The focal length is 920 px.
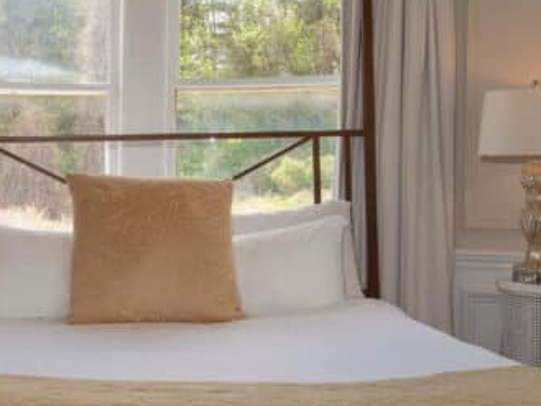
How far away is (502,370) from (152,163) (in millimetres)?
2134

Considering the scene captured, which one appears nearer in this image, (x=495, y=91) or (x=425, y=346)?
(x=425, y=346)

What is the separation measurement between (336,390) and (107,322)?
1.09 meters

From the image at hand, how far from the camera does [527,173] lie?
3328 mm

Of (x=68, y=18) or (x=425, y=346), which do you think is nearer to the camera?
(x=425, y=346)

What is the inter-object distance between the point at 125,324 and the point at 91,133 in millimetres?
1338

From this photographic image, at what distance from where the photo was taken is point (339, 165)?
3.69 meters

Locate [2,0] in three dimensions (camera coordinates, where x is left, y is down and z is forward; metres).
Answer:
(1.12, -0.85, 3.77)

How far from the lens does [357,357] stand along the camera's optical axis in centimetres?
224

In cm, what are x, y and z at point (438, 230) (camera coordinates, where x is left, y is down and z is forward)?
(-63, 11, 359)

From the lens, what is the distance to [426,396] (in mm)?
1796

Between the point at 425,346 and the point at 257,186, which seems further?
the point at 257,186

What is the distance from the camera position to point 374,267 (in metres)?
3.60

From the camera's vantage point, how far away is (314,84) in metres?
3.86

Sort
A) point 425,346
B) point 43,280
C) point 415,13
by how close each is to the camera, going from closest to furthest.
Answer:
point 425,346
point 43,280
point 415,13

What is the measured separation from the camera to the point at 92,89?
3851 millimetres

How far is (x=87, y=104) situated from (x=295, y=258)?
1296 millimetres

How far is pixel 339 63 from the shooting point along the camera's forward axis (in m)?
3.84

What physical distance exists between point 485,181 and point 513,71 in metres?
0.43

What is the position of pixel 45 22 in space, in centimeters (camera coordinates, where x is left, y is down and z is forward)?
(95, -77, 382)

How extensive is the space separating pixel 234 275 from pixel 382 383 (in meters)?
1.07

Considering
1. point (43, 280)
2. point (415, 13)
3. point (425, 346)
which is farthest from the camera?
point (415, 13)

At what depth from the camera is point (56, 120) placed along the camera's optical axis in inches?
150
